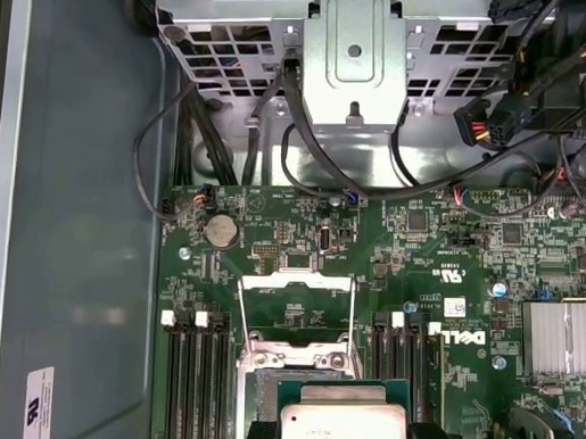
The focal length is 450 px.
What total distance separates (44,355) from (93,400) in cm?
4.9

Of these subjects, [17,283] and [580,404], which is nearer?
[17,283]

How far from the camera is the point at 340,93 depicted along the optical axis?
0.211 m

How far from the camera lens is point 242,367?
271 millimetres

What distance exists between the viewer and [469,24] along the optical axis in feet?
0.715

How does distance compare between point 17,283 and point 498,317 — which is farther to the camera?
point 498,317

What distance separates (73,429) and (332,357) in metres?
0.139

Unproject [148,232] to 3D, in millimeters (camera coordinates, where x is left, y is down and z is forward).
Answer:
(88, 8, 278)

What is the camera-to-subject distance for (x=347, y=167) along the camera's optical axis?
302mm

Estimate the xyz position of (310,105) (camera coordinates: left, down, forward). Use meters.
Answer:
(-0.008, -0.053, 0.211)

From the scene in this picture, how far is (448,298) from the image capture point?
0.270 metres

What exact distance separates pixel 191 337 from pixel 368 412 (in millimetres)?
160

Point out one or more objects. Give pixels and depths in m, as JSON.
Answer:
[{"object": "metal drive cage", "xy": [355, 30], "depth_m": 0.216}, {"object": "cpu cover", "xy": [294, 280], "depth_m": 0.280}, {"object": "finned heatsink", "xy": [567, 338], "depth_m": 0.250}]

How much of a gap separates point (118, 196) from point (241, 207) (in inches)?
3.10

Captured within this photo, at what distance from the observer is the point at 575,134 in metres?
0.238

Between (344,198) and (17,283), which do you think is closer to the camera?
(17,283)

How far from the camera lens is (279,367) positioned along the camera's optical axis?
0.267 meters

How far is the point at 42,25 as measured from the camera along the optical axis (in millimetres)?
163
